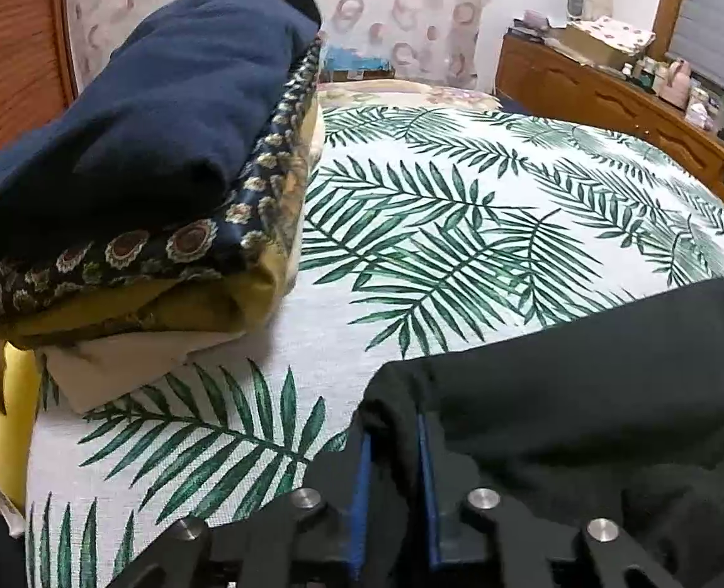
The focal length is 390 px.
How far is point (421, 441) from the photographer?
0.337ft

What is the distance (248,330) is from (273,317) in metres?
0.013

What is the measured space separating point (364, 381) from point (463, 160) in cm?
21.8

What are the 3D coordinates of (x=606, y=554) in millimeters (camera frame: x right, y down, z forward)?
(45, 48, 49)

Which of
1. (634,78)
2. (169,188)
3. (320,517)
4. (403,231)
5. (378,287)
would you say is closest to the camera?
(320,517)

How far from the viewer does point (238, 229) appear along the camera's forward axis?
0.357ft

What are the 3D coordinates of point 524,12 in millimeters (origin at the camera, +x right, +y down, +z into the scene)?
(868, -1646, 1648)

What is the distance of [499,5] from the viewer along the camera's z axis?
5.515 ft

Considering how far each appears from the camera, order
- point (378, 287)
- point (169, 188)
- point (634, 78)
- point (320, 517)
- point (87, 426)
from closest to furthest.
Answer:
1. point (320, 517)
2. point (169, 188)
3. point (87, 426)
4. point (378, 287)
5. point (634, 78)

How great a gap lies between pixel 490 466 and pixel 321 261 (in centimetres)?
12.6

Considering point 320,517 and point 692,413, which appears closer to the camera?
point 320,517

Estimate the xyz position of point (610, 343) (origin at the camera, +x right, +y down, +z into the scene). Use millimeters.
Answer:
(114, 21, 152)

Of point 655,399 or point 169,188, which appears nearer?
point 169,188

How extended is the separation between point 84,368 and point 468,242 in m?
0.203

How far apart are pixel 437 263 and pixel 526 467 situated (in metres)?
0.114

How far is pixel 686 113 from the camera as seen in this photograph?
1.088m

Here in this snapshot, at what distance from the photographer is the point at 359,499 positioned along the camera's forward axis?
3.06 inches

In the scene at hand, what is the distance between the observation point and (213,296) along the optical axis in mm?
134

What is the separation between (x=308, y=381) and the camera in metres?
0.146

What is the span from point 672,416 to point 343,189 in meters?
0.225

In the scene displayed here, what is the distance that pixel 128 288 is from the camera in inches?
4.66

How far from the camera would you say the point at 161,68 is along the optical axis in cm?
12.2

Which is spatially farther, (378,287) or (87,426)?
(378,287)
